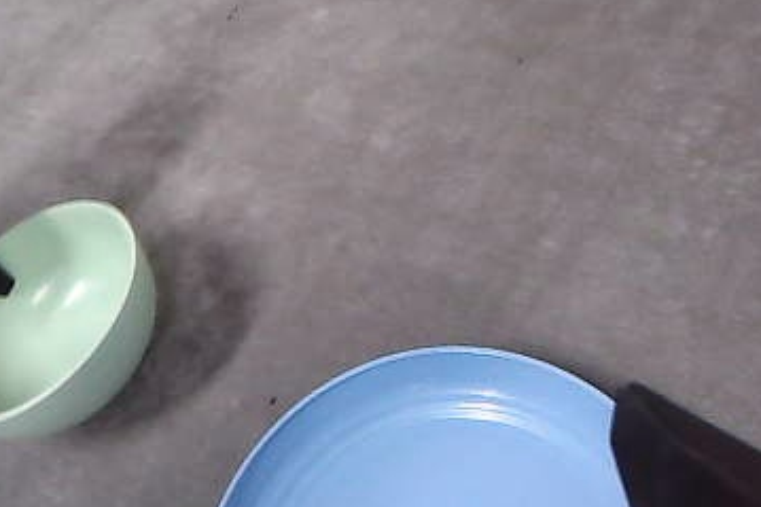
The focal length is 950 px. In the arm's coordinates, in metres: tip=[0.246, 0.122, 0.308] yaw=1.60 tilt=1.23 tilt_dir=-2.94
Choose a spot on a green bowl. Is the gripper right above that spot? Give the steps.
Green bowl: pixel (28, 361)
Going straight down, the gripper lands: below the image
Error right in the image ≈ -0.261 m
Error up in the image ≈ 0.257 m
Image right, in the arm's axes = (cos(yaw), sin(yaw)) = (cos(1.60), sin(1.60)) = (-0.029, 1.000)
Image up, in the arm's axes = (-sin(yaw), cos(yaw)) = (-1.000, -0.029)
Move = error right * image right + error up * image up = -0.261 * (-0.029, 1.000) + 0.257 * (-1.000, -0.029) = (-0.249, -0.268) m
New position = tip + move = (0.246, 0.122) + (-0.249, -0.268) = (-0.003, -0.146) m
Length of the move = sqrt((-0.249)^2 + (-0.268)^2) = 0.366 m
Lined up (within 0.02 m)? 0.366 >= 0.02, so no
